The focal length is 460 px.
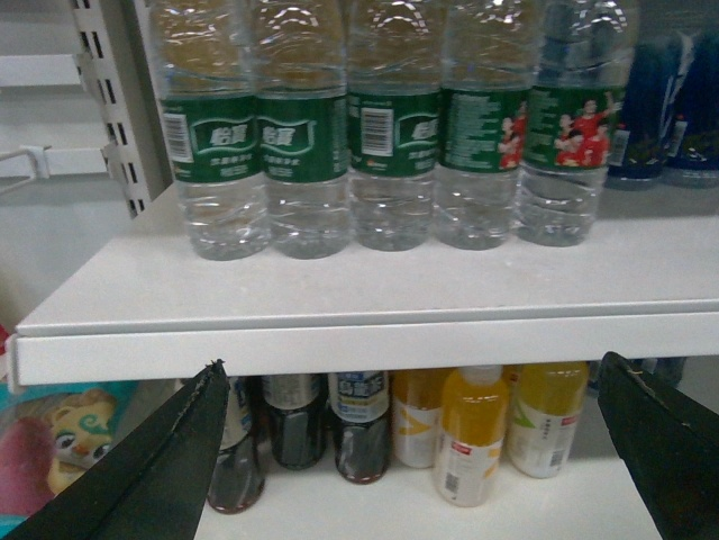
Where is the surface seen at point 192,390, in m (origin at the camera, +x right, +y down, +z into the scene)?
(-0.033, 0.021, 0.085)

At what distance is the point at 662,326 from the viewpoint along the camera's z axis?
0.926 ft

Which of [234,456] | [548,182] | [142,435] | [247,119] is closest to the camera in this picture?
[142,435]

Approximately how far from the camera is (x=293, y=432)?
490 mm

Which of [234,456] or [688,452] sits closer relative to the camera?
[688,452]

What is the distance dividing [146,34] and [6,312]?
566 millimetres

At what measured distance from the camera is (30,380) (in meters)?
0.269

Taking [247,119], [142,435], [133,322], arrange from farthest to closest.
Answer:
1. [247,119]
2. [133,322]
3. [142,435]

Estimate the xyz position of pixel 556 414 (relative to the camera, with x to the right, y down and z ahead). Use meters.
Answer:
(0.194, 0.136, 0.457)

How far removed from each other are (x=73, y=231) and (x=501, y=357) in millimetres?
591

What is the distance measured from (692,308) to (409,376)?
0.259 m

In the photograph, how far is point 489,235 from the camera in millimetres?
347

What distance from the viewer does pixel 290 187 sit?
0.311m

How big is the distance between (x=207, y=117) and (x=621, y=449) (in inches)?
11.31

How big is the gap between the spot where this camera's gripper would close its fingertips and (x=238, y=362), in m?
0.196

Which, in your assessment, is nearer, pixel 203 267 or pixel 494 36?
pixel 494 36

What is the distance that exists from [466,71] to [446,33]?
2.9cm

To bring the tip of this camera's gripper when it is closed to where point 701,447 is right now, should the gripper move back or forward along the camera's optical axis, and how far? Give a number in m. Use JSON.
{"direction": "back", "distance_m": 0.028}

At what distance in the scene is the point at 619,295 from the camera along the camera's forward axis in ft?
0.960

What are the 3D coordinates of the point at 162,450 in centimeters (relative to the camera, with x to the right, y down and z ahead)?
(-3.3, 2.7, 7.1)

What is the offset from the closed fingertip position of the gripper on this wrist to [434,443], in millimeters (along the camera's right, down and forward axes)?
(65, 155, 392)

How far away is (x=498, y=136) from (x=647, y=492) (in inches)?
10.22

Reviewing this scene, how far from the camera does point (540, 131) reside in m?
0.319

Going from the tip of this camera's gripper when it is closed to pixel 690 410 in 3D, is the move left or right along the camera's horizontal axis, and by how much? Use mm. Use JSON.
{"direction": "right", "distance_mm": 48}

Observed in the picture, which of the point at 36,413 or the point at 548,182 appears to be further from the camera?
the point at 36,413

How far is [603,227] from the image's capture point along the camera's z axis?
0.388 m

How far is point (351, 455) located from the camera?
1.586ft
